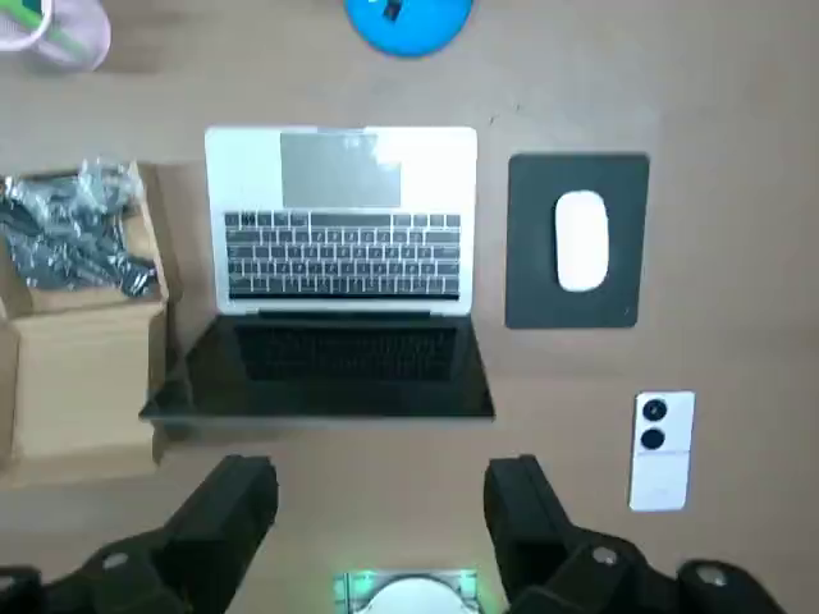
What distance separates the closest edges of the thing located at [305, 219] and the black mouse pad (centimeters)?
3.8

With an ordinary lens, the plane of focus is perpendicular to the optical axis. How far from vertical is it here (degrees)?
78

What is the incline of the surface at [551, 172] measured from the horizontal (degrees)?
0

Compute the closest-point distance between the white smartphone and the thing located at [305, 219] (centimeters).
24.5

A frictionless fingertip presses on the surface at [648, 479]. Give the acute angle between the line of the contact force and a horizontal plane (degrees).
90

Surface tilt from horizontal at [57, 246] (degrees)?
15

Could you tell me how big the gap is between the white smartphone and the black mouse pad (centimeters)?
9.1

